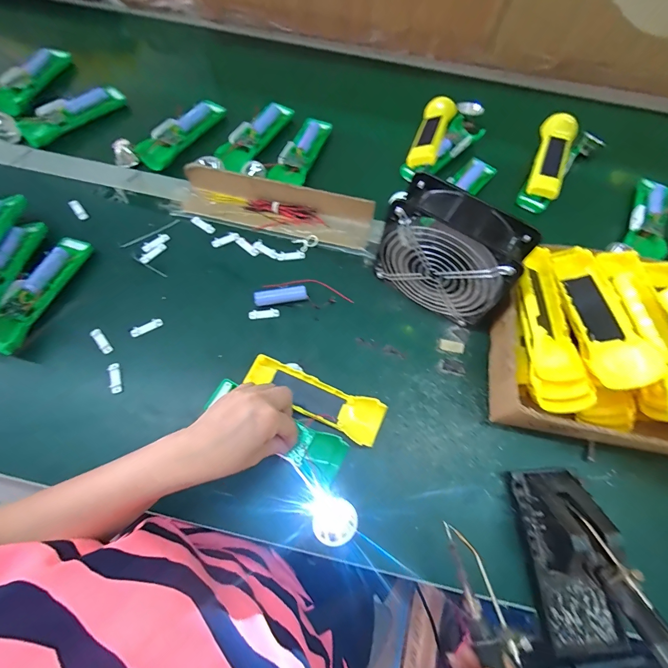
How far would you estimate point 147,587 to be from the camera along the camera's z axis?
22.6 centimetres

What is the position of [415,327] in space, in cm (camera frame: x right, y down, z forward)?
(10.7, -0.8, 46.7)

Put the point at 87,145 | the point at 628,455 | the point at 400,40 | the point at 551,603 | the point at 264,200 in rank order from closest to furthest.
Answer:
the point at 551,603 → the point at 628,455 → the point at 264,200 → the point at 87,145 → the point at 400,40

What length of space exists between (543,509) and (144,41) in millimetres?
1174

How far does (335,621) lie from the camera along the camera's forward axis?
1.342ft

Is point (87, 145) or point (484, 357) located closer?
point (484, 357)

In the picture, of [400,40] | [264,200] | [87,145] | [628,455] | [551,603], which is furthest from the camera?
[400,40]

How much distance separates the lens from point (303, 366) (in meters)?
0.447

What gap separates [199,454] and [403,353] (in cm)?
26.8

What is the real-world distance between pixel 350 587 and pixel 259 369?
0.293m

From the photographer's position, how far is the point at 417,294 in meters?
0.463

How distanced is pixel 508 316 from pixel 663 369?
0.141 m

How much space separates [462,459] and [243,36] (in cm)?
93.0

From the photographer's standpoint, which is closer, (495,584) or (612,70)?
(495,584)

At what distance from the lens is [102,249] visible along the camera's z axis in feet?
1.650

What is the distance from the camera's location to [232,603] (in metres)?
0.263

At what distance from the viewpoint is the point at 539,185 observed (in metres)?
0.550

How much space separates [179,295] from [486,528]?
0.465 m

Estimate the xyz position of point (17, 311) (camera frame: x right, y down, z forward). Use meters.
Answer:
(-0.389, -0.027, 0.436)

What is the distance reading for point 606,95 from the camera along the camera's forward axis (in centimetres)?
67.8

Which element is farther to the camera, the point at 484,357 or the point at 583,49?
the point at 583,49

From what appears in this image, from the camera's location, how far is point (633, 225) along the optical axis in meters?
0.541

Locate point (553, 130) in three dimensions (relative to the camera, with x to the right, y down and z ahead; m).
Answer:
(0.365, -0.339, 0.591)
